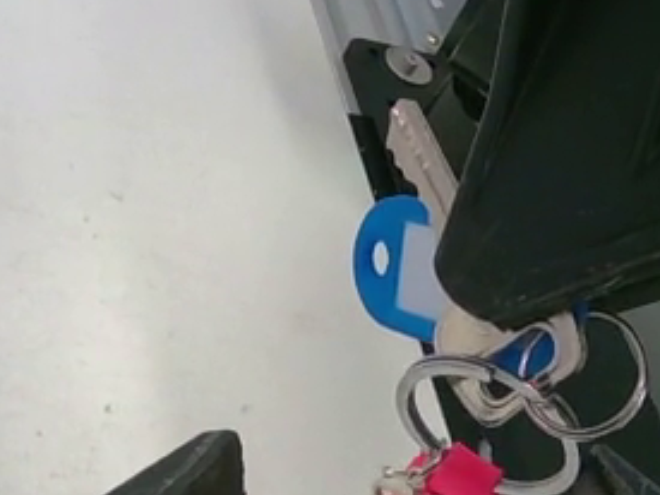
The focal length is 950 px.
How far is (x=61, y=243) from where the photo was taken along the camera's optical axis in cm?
38.6

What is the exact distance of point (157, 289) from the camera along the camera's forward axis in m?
0.391

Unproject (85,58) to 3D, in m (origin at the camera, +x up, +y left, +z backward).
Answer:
(0.084, 0.110, -0.456)

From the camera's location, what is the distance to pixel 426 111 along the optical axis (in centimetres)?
51.8

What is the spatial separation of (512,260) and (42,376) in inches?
10.48

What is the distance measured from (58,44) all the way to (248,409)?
19.6 cm

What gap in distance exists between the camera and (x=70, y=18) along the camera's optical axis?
469 millimetres

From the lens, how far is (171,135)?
44.8cm

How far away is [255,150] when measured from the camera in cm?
46.7

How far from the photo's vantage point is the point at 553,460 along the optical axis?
16.47 inches

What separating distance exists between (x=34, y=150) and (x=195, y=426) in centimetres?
13.7

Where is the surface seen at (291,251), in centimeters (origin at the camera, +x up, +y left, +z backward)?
(-0.2, 1.6, -43.5)

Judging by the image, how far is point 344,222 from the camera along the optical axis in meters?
0.462

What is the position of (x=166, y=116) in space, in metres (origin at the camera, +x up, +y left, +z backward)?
(0.059, 0.074, -0.455)

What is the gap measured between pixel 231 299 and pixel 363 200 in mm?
102

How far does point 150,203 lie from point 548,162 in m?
0.323

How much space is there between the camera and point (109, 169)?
0.421 metres

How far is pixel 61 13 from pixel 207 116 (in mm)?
81
